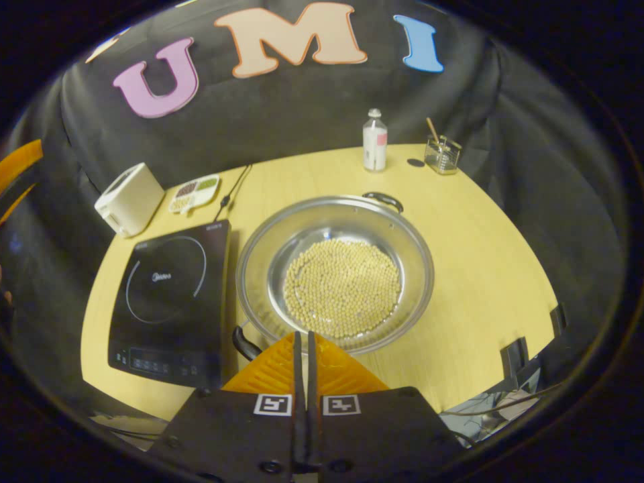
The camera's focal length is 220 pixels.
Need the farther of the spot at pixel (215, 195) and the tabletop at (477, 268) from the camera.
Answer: Looks like the spot at pixel (215, 195).
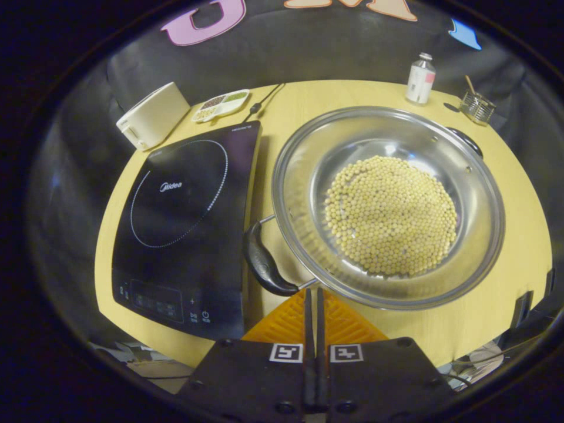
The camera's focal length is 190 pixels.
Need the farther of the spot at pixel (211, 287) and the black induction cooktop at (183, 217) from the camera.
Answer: Looks like the black induction cooktop at (183, 217).
